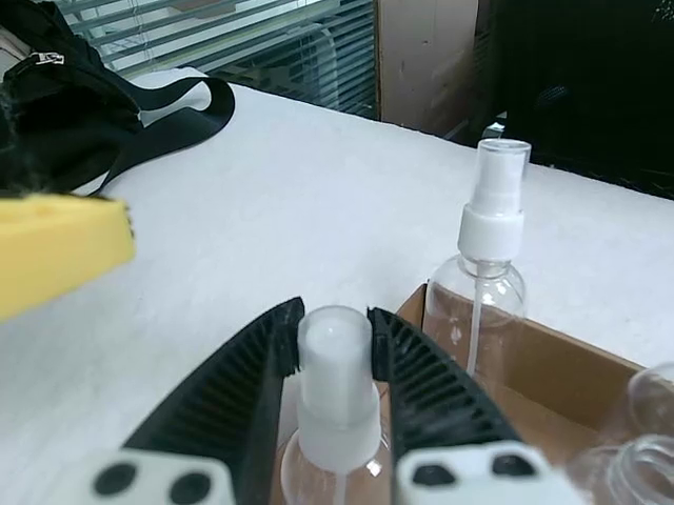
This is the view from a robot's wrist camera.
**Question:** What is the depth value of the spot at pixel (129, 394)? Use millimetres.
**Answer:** Maybe 279 mm.

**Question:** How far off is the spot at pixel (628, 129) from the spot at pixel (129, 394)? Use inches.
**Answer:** roughly 21.0 in

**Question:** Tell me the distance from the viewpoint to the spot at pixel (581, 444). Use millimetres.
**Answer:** 236 mm.

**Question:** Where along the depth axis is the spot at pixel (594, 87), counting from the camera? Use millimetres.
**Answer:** Around 505 mm.

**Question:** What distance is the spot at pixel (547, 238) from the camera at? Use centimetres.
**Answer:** That's 35.5 cm.

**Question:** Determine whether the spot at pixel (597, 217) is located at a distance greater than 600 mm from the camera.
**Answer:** No.

